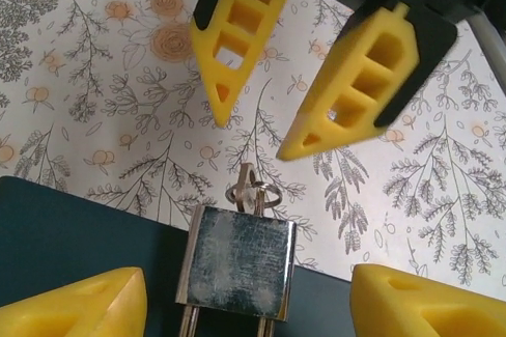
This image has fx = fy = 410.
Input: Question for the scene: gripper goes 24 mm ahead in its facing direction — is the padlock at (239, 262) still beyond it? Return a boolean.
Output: False
